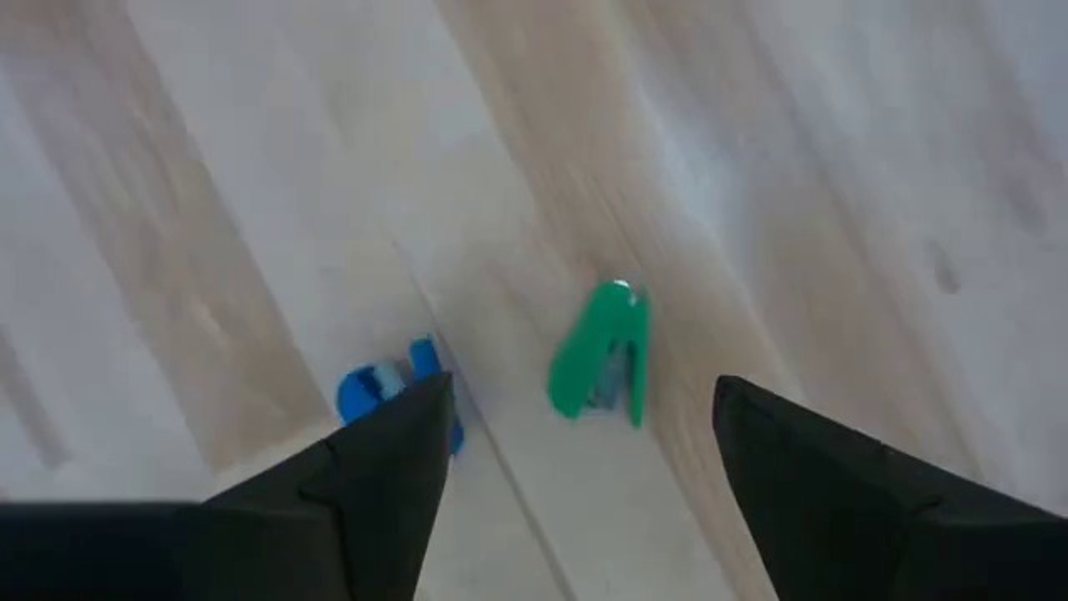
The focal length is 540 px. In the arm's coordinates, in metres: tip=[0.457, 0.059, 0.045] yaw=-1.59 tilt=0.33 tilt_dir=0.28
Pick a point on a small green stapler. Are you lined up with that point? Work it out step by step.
Small green stapler: at (599, 354)
Where the gripper would land: (591, 368)
Gap right in the picture ≈ 0.003 m
Gap up in the picture ≈ 0.004 m
Picture right, in the arm's axes = (cos(yaw), sin(yaw)) = (cos(-1.59), sin(-1.59)) = (-0.019, -1.000)
Picture up, in the arm's axes = (-sin(yaw), cos(yaw)) = (1.000, -0.019)
Move = gap right × picture right + gap up × picture up = 0.003 × (-0.019, -1.000) + 0.004 × (1.000, -0.019) = (0.004, -0.003) m
Goal = tip + move = (0.457, 0.059) + (0.004, -0.003) = (0.461, 0.056) m
Length of the move = √(0.004² + (-0.003)²) = 0.005 m
Lined up (within 0.02 m)? 0.005 < 0.02, so yes
